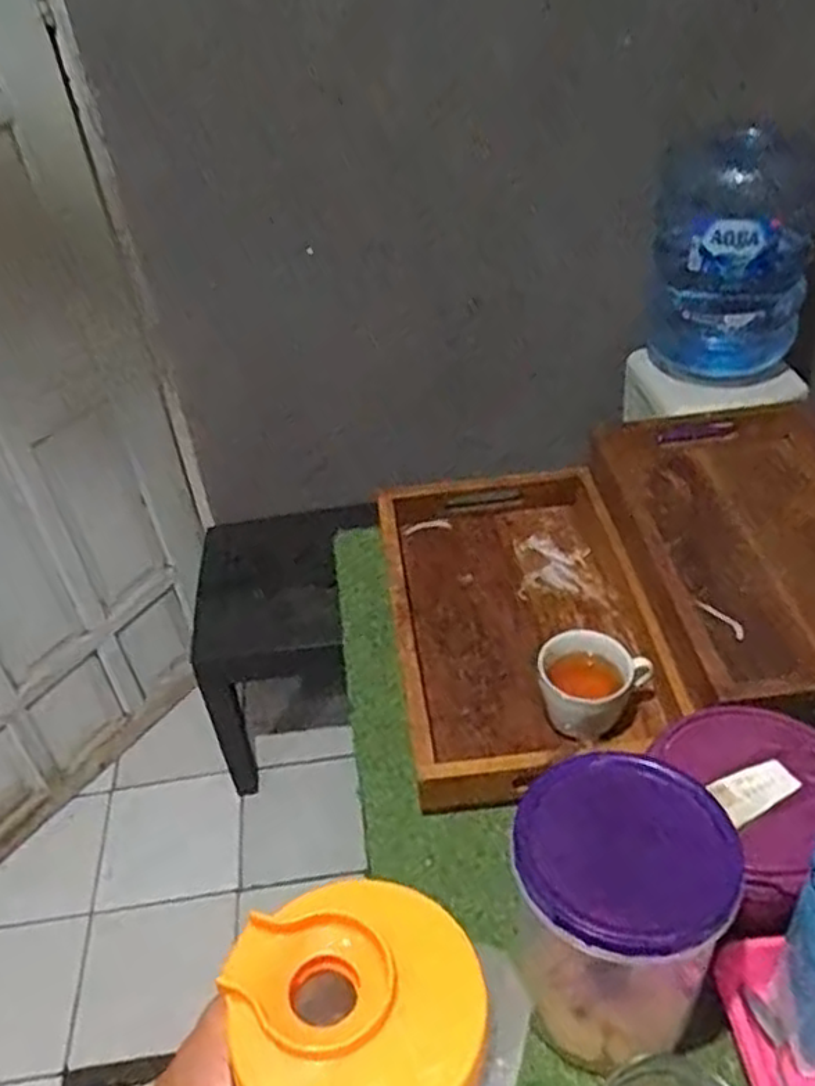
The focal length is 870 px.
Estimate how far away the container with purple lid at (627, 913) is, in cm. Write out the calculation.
Endpoints: (603, 752), (603, 1074)
True size ≈ 21.2 cm
Size in pixels = 1074 - 752 = 322 px
Distance from the camera = focal length × true size / size in pixels = 870 × 21.2 / 322 = 57.3 cm
